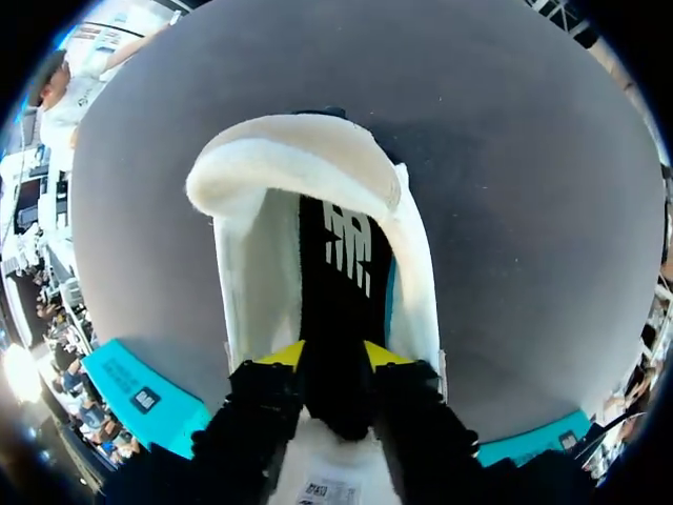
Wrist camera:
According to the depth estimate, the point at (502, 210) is 130 mm from the camera.
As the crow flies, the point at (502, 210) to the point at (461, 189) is 39 mm.
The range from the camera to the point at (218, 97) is 147 mm.
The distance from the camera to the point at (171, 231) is 191 mm.
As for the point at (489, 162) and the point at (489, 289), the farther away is the point at (489, 289).
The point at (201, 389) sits 258 mm from the camera.
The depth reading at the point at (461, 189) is 134 mm.
